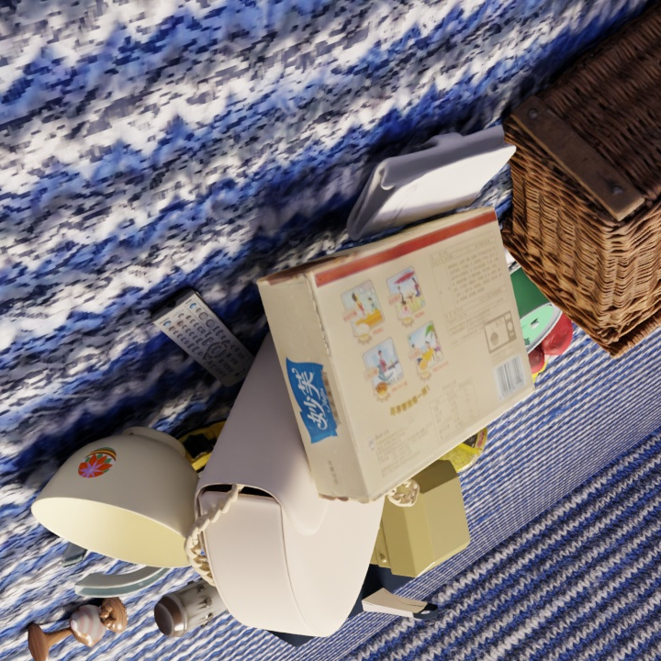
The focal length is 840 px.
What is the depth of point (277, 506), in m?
0.592
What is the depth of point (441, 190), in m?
0.571
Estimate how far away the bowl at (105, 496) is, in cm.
60.3
